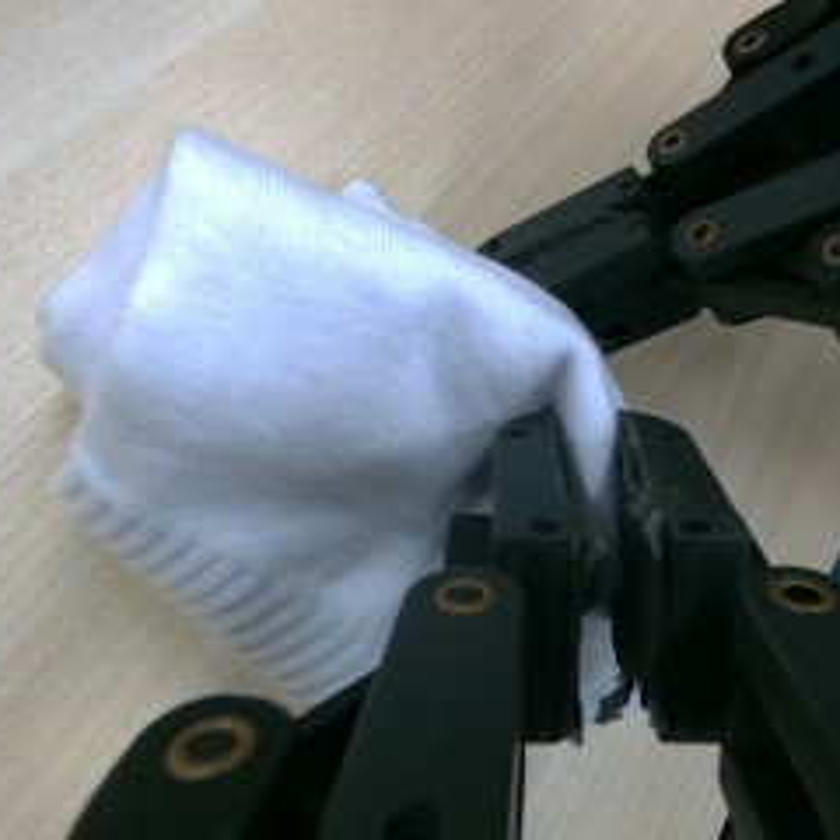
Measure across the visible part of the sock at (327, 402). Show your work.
Physical span ≈ 5.4 cm
Edge pixels: (170, 593), (458, 245)
Span in pixels = sqrt((458 - 170)^2 + (593 - 245)^2) = 452 px
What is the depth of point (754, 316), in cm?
12.9
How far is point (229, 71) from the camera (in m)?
0.146
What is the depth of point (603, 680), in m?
0.096
